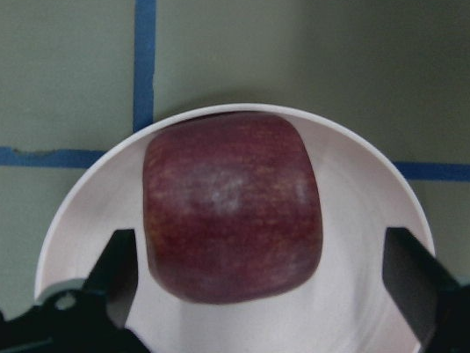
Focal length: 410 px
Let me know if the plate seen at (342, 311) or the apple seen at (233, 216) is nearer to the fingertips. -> apple
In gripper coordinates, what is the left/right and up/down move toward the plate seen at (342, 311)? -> right 5.2 cm; down 7.3 cm
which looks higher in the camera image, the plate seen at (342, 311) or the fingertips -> the fingertips
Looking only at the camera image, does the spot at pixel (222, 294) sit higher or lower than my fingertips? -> lower
